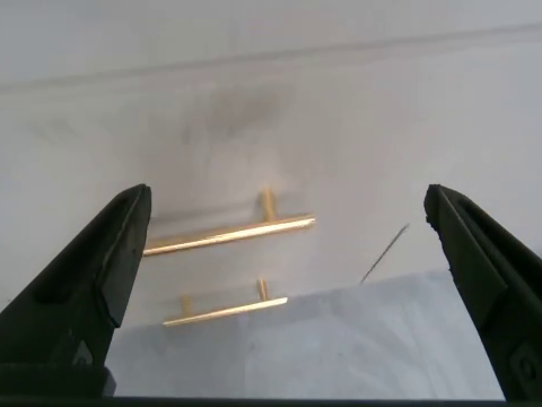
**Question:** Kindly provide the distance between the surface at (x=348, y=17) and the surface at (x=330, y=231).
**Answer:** Roughly 22.9 centimeters.

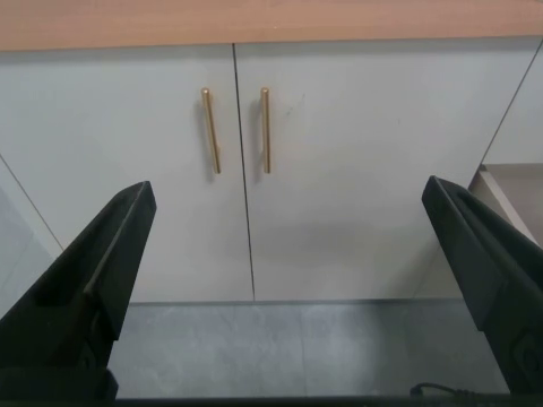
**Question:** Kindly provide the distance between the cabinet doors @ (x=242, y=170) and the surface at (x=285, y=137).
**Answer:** Roughly 9.6 centimeters.

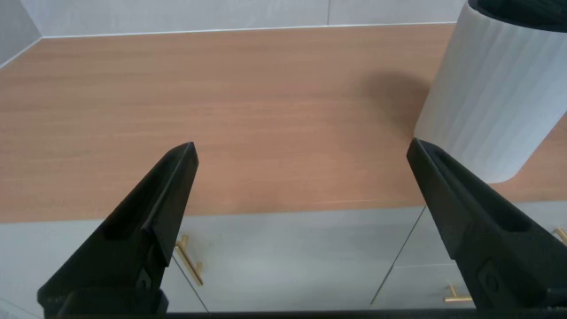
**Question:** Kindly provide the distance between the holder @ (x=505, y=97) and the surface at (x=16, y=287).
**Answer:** Roughly 83.9 centimeters.

